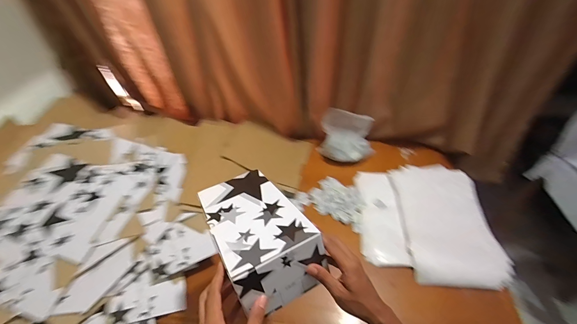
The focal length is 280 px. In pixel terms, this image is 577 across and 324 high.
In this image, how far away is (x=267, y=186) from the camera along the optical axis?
57.3cm

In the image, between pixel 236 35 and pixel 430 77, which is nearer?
pixel 236 35

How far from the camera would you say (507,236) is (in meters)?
1.610

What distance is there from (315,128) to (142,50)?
75.9 cm

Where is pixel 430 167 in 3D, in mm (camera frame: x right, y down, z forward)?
(543, 21, 1062)

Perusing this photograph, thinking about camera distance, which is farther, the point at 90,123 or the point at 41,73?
the point at 90,123

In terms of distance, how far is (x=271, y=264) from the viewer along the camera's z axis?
395 millimetres

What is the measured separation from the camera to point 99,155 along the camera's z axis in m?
1.098

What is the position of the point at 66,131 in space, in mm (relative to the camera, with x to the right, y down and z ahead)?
(-847, -115, 1058)

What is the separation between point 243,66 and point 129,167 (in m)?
0.530

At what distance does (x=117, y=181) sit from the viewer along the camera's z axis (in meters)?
0.915

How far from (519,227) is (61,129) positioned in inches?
88.33

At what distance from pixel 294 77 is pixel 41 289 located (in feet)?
3.229

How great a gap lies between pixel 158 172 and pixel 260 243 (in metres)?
0.707

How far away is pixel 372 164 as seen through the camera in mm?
1200

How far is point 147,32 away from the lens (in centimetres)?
103.0

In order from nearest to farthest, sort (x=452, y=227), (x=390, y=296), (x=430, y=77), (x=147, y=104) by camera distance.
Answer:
(x=390, y=296), (x=452, y=227), (x=430, y=77), (x=147, y=104)

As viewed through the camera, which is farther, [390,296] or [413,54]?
[413,54]

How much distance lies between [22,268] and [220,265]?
73.8 centimetres

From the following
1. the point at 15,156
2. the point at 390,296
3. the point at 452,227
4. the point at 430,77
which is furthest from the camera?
the point at 430,77

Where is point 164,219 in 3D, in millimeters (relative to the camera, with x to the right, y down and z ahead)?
(-392, 181, 874)

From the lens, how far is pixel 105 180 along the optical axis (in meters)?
0.914

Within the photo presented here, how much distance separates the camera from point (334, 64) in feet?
3.288
